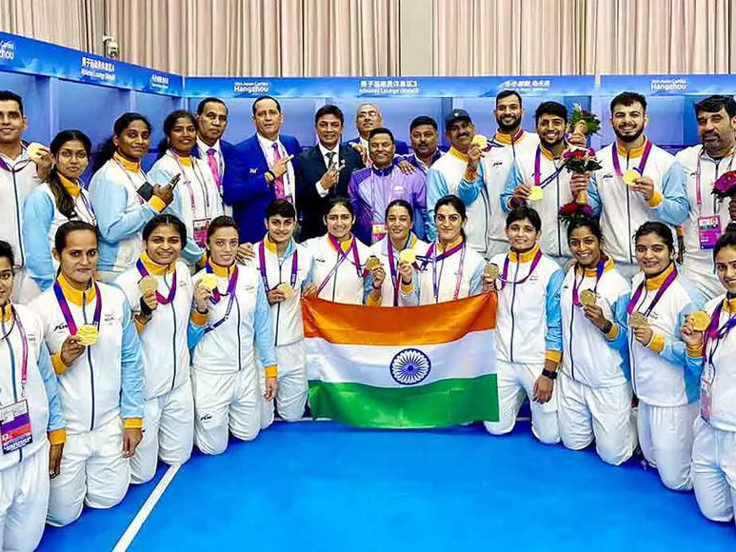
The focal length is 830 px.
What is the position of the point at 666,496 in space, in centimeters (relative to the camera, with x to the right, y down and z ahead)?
(174, 129, 483)

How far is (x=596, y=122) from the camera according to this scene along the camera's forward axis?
5.83 metres

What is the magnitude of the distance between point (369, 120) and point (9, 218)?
3.41 metres

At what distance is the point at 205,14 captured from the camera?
1393 cm

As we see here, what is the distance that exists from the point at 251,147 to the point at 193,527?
367 cm

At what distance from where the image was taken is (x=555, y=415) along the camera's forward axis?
568 centimetres

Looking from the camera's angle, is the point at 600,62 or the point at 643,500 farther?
the point at 600,62

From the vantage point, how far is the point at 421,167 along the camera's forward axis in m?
7.11

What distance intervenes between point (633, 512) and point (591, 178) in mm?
2302

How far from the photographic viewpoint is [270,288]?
601cm

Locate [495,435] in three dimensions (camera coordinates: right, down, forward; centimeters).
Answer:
(92, 115, 594)

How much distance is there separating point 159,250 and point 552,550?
9.26 ft

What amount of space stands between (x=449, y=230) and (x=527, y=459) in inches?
65.8

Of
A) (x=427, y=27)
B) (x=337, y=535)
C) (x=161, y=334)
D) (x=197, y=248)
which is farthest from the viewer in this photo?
(x=427, y=27)

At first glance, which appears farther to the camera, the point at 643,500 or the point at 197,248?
the point at 197,248

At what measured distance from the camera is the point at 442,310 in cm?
592

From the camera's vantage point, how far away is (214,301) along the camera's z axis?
5542mm

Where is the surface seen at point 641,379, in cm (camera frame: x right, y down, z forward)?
(166, 63, 500)

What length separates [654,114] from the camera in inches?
467

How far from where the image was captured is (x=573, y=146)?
5.98 m

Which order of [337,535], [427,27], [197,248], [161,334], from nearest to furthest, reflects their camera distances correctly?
1. [337,535]
2. [161,334]
3. [197,248]
4. [427,27]

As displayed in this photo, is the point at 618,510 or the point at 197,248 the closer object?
the point at 618,510

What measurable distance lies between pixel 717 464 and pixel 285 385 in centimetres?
309
